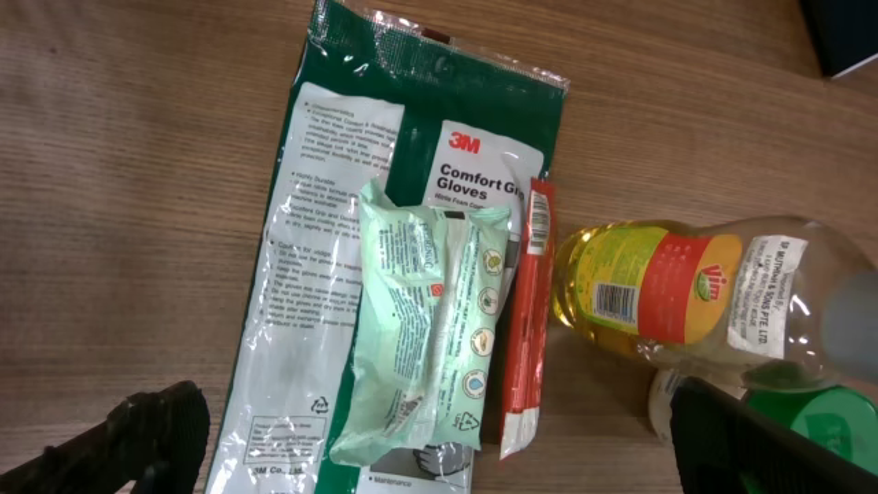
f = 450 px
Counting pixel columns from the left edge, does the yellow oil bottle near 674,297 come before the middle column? No
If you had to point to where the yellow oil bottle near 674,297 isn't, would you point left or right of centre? Left
